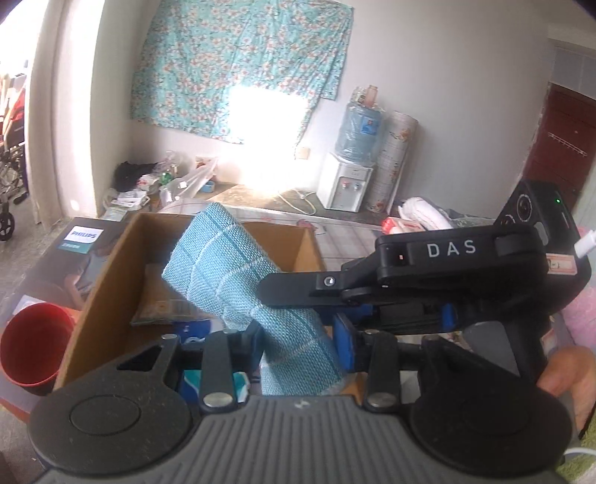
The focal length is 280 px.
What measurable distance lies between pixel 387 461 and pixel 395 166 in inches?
80.54

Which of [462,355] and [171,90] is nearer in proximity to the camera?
[462,355]

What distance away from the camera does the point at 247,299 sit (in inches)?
5.90

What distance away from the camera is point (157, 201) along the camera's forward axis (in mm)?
1492

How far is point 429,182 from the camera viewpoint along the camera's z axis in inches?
83.55

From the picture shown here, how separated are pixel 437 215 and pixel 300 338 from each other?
0.704 metres

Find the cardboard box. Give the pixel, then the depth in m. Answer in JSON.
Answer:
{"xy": [111, 260], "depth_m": 0.288}

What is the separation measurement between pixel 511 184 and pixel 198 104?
117.67 inches

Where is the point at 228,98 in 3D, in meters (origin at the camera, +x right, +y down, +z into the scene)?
(-0.472, -0.999, 1.543)

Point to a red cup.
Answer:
(33, 342)

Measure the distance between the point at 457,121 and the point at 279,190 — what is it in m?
1.566

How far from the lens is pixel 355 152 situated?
5.590 feet

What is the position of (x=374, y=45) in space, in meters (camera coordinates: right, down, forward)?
(0.498, -1.411, 1.449)

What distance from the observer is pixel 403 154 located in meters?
1.825

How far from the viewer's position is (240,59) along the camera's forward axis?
4.597 feet

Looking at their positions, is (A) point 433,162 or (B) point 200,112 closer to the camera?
(B) point 200,112

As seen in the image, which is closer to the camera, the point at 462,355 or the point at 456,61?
the point at 462,355

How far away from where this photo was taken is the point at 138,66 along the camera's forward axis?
1240 millimetres

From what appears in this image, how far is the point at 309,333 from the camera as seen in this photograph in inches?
5.58
